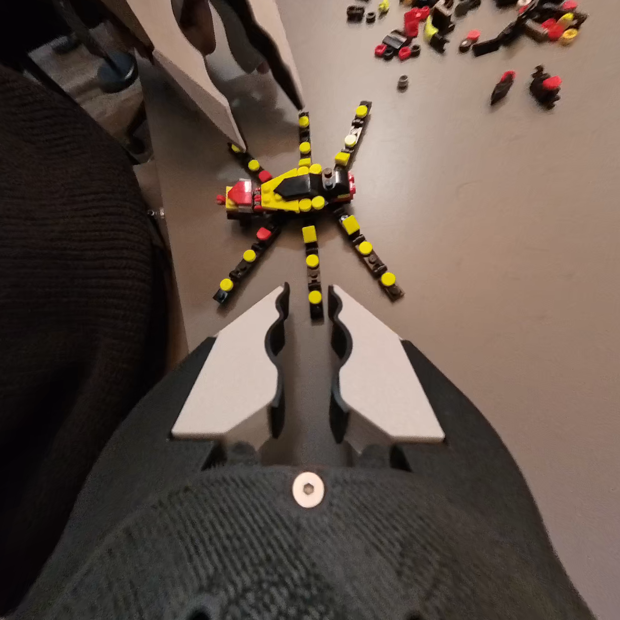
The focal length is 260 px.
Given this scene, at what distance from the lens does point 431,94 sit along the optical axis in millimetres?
187

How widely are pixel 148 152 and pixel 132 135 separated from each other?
0.081 metres

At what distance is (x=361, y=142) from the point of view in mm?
188

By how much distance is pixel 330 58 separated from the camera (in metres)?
0.213

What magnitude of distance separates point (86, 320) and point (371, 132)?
0.753 ft

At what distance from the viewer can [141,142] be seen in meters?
1.169

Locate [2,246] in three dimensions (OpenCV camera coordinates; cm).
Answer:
(-17.2, -3.5, 14.5)

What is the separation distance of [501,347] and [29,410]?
10.15 inches

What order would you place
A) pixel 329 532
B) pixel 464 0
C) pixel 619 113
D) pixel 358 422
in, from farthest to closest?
pixel 464 0, pixel 619 113, pixel 358 422, pixel 329 532

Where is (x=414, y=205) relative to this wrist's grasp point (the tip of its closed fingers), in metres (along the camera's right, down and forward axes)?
(0.068, -0.054, 0.016)

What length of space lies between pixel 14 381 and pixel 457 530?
20.3cm

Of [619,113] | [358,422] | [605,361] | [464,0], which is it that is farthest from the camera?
[464,0]

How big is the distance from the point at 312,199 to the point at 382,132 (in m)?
0.082

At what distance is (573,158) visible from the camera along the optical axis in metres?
0.158

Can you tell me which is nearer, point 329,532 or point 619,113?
point 329,532

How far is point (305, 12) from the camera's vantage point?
0.231 metres

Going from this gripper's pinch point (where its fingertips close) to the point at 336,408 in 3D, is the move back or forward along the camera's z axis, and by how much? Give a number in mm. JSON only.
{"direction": "back", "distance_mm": 69}

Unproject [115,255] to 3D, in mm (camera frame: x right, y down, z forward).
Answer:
(-128, -36, 172)

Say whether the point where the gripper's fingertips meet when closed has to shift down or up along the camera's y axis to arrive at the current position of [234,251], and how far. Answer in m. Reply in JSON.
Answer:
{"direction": "up", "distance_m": 0.027}

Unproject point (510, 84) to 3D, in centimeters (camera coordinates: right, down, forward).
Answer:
(12.9, -14.6, 16.8)

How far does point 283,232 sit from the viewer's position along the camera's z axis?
0.181 m

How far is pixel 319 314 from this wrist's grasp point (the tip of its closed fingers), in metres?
0.018

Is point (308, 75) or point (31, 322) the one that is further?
point (308, 75)

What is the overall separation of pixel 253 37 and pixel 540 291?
234mm

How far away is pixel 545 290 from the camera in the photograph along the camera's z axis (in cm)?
14.3

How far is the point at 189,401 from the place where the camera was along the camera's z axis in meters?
0.071

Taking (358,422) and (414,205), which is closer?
(358,422)
